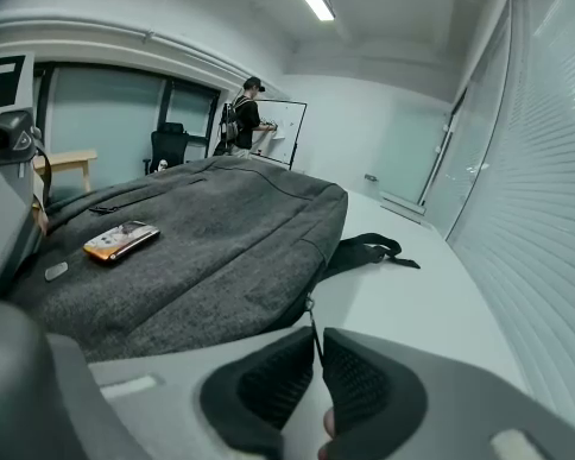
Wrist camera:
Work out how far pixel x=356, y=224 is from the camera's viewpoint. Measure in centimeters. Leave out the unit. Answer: 46.6
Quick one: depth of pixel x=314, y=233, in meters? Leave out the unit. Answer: 0.169
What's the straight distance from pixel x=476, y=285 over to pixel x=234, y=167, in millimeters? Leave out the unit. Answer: 621
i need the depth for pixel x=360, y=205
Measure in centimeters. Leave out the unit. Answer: 72.3
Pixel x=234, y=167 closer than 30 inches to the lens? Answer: Yes.
